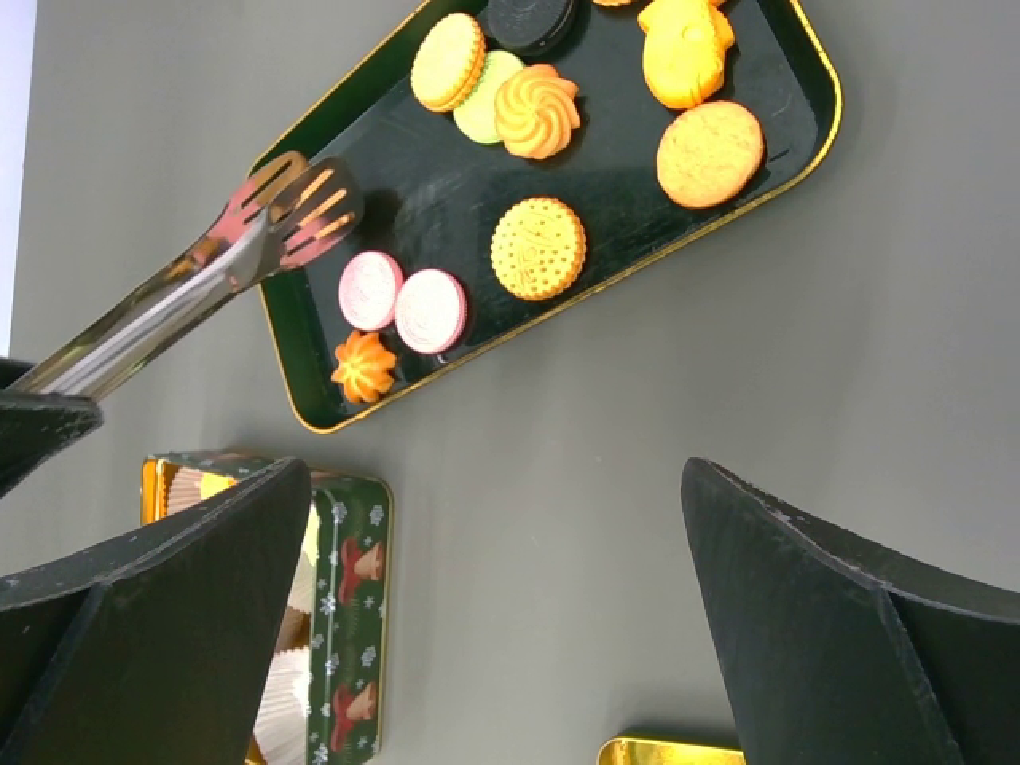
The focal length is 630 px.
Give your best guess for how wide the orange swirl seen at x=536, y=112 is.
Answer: 3.8 centimetres.
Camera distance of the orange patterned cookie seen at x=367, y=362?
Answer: 35.1 centimetres.
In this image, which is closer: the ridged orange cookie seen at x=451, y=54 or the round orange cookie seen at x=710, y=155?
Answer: The round orange cookie.
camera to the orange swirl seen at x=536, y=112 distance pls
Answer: 28.7 centimetres.
